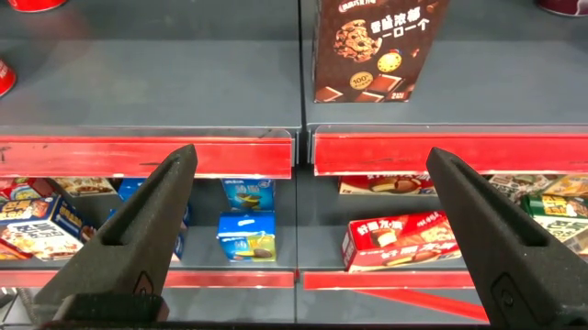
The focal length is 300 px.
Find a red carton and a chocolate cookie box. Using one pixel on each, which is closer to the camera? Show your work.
Red carton: pixel (389, 242), depth: about 50.9 cm
Chocolate cookie box: pixel (374, 33), depth: about 23.1 cm
Comparison: 23.1 < 50.9
Closer to the camera: chocolate cookie box
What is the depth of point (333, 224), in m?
0.63
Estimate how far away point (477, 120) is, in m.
0.27
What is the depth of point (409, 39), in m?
0.23
